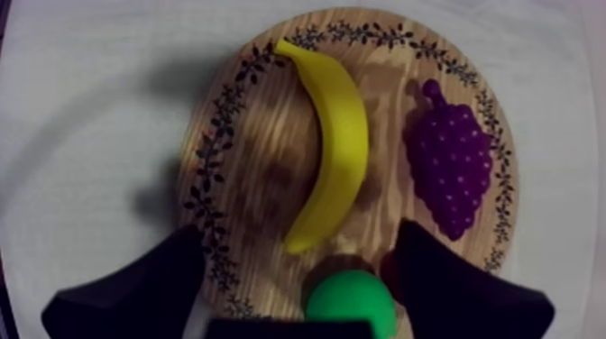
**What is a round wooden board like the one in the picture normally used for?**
It is normally used for serving or holding food.

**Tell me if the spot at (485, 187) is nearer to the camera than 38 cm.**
yes

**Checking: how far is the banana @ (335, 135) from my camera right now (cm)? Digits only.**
23.0

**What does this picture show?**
A gripper is held over a round wooden board with a leafy border, on which lie a yellow banana, a purple bunch of grapes and a round green object that look like toys.

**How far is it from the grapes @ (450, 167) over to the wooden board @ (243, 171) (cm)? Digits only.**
14.8

